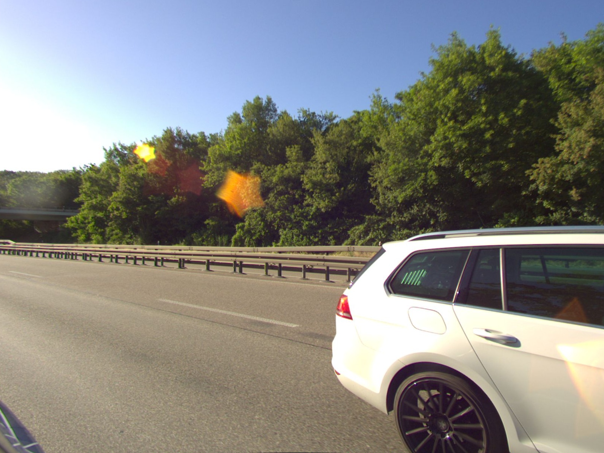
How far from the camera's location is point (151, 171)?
48899mm

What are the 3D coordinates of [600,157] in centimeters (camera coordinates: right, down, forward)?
(1347, -305, 1714)

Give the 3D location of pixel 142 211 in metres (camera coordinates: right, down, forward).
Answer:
(-19.94, -1.87, 46.97)

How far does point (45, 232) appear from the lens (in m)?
78.0

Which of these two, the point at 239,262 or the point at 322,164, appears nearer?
the point at 239,262

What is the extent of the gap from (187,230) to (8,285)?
119 feet

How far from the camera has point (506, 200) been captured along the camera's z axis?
2283 centimetres

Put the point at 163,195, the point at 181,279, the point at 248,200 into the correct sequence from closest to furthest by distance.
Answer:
the point at 181,279
the point at 248,200
the point at 163,195

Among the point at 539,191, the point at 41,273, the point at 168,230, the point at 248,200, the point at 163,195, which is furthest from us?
the point at 168,230

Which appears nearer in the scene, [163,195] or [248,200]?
[248,200]

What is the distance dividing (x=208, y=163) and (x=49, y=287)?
126 ft

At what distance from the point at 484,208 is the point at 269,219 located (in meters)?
18.3

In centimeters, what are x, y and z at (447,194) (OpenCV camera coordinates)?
(937, -201, 2441)

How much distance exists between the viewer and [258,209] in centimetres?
3784

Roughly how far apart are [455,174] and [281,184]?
16287 mm

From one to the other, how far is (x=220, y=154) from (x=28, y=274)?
1109 inches

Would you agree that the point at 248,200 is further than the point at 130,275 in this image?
Yes

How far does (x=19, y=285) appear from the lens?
38.2ft

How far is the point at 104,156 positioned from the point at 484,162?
5372cm

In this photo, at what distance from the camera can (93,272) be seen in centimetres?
1513

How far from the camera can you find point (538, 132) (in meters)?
22.7

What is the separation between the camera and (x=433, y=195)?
85.9ft

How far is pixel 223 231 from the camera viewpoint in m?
41.9
